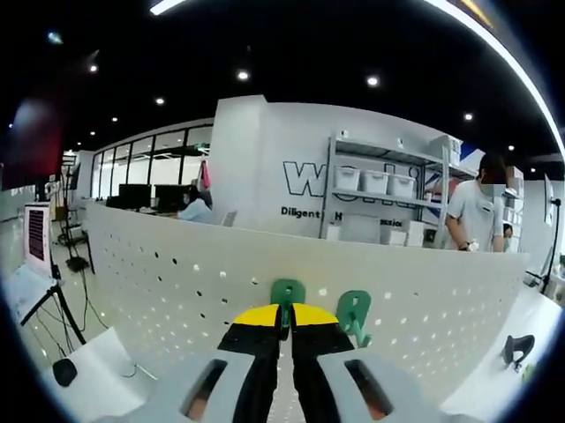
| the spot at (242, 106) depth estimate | 8 feet. |
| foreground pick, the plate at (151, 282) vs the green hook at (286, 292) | The green hook. |
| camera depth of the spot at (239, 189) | 8 feet. |
